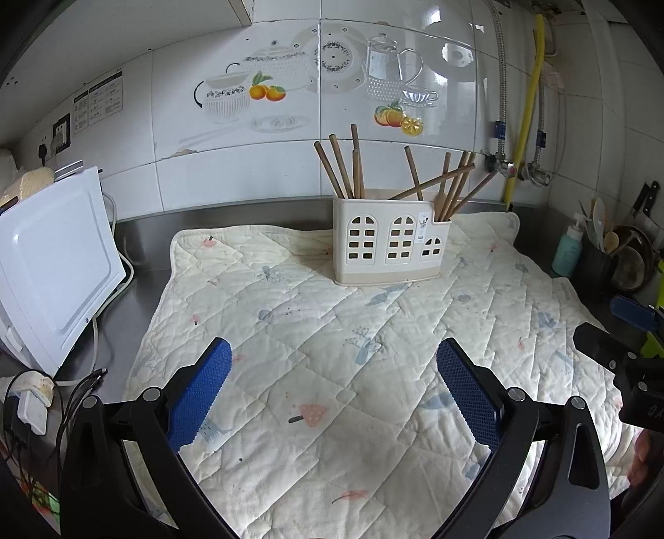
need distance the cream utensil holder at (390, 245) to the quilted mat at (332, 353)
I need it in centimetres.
18.6 centimetres

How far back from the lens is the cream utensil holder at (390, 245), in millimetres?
382 millimetres

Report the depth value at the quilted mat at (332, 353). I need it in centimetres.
28.7 centimetres

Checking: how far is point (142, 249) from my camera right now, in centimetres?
45.2 centimetres

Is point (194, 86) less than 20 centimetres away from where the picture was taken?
No

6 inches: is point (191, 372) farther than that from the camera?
No

